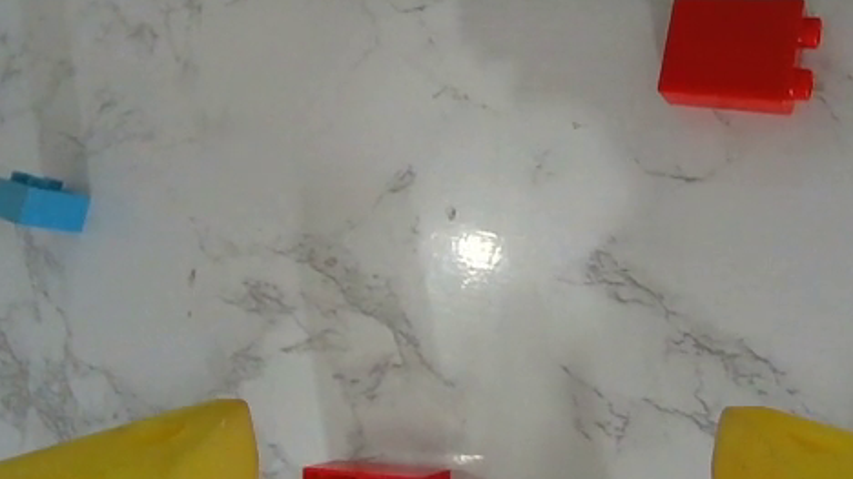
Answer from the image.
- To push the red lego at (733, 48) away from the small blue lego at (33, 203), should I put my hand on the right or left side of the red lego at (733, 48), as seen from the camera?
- left
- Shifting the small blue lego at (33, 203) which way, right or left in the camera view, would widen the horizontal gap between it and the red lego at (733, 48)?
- left
